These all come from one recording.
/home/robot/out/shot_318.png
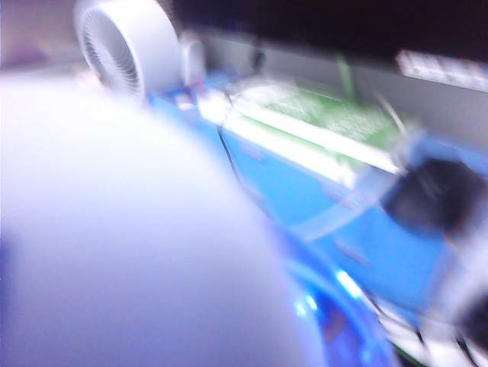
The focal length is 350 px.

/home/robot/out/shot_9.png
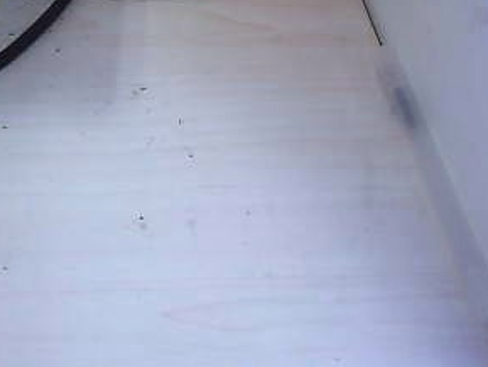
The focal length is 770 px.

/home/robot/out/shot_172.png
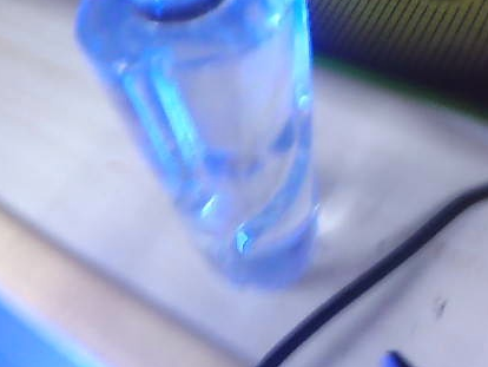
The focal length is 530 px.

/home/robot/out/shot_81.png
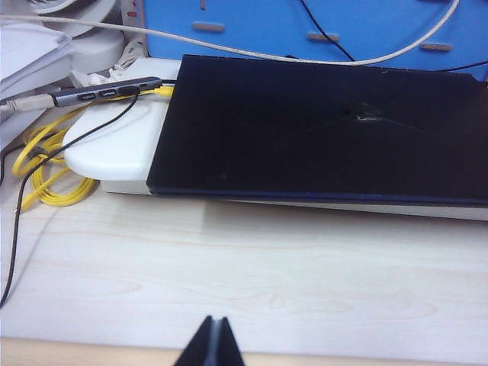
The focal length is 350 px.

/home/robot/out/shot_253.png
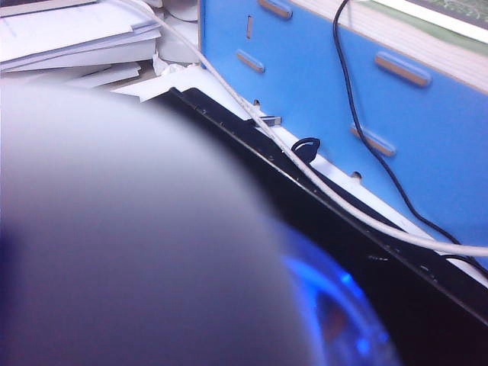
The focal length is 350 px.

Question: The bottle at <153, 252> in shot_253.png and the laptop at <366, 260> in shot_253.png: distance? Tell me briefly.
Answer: approx 0.137 metres

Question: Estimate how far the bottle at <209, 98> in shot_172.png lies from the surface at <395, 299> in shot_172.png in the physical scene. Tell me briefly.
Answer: 0.150 metres or so.

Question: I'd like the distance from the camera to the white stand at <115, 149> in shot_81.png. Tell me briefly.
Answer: Close to 0.309 metres.

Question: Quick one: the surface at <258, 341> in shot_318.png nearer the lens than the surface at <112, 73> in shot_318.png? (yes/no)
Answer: Yes.

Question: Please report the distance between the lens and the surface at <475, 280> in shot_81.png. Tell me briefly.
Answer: That's 0.294 metres.

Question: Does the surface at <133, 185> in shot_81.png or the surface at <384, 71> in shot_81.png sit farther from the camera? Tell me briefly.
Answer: That would be the surface at <384, 71> in shot_81.png.

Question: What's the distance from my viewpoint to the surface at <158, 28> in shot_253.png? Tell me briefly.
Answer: About 0.497 metres.

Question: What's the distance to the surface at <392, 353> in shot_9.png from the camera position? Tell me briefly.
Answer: Approximately 0.257 metres.

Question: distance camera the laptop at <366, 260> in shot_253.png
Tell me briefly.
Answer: Close to 0.227 metres.

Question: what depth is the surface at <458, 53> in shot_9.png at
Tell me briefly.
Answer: Close to 0.292 metres.

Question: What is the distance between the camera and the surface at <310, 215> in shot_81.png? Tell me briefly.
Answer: Around 0.337 metres.

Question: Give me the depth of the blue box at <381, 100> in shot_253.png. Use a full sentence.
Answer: The blue box at <381, 100> in shot_253.png sits about 0.259 metres away.

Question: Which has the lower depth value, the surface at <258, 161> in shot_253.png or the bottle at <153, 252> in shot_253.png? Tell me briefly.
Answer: The bottle at <153, 252> in shot_253.png sits closer.

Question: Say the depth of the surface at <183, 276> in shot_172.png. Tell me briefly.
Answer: Roughly 0.251 metres.

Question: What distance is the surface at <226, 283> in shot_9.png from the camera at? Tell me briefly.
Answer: 0.271 metres from the camera.

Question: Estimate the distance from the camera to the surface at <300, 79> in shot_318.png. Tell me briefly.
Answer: It's roughly 0.575 metres from the lens.

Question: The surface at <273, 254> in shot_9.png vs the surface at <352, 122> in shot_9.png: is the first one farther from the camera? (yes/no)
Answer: No.

